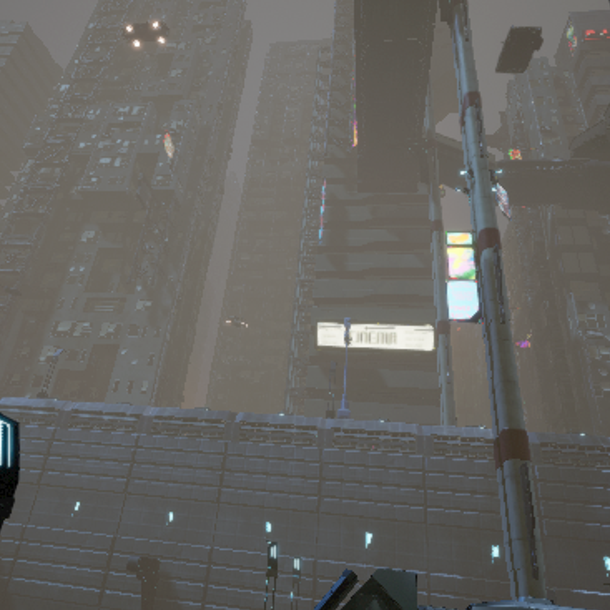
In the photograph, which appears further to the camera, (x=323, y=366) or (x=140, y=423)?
(x=323, y=366)

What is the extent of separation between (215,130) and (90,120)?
16272 millimetres

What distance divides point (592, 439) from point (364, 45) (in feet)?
104

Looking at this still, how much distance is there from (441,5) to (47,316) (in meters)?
48.1

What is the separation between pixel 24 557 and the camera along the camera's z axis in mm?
31917

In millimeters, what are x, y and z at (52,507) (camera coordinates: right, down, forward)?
(-15986, 12647, 33282)

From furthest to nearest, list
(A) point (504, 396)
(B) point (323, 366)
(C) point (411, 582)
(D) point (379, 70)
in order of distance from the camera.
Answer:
1. (B) point (323, 366)
2. (D) point (379, 70)
3. (A) point (504, 396)
4. (C) point (411, 582)

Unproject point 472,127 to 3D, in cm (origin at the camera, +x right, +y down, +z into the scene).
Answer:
(853, -923, 2748)

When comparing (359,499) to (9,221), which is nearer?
(359,499)

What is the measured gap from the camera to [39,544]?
32.2 metres

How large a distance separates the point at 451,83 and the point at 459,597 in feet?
212

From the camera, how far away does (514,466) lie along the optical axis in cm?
1984

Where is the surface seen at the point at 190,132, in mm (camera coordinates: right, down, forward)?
(-14468, -21745, 64214)

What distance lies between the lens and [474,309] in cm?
2354

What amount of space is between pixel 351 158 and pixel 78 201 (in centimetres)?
3329

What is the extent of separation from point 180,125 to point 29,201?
20613 mm

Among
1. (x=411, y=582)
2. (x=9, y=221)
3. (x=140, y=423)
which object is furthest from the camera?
(x=9, y=221)

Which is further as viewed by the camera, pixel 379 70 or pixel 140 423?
pixel 379 70

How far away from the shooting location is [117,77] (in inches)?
2941

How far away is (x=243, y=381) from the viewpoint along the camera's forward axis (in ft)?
250

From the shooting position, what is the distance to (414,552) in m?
30.6

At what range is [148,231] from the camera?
5773cm

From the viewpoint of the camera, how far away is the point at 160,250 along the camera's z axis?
5632cm
